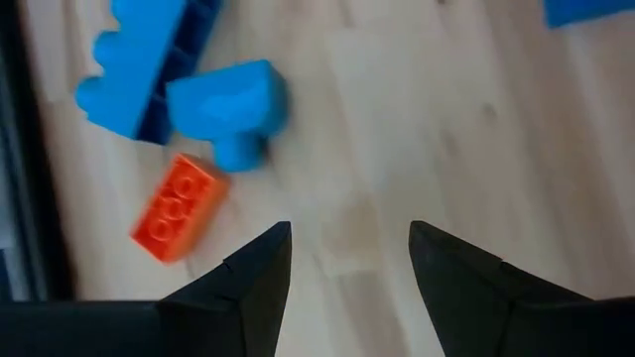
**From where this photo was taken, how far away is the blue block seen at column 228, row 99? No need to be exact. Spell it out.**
Seven inches

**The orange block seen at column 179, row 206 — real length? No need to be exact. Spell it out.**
Three inches

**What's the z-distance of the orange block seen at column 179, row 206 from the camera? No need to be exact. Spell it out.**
Eight inches

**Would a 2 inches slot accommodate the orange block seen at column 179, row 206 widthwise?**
Yes

